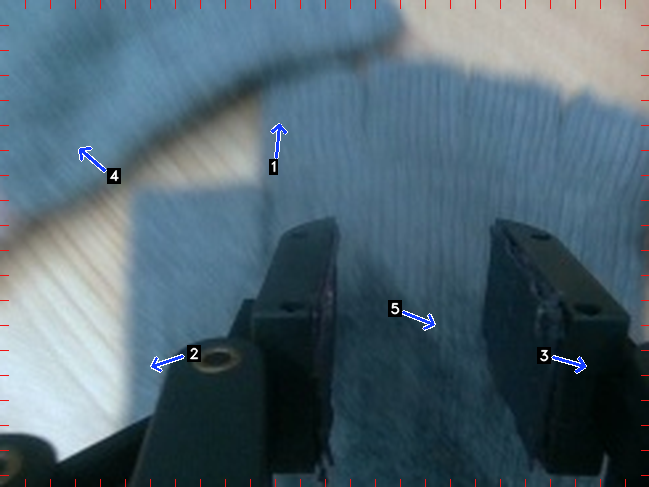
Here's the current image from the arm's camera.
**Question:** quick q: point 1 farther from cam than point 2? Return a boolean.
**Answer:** true

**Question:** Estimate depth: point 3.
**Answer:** 6.9 cm

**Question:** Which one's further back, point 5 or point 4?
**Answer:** point 4

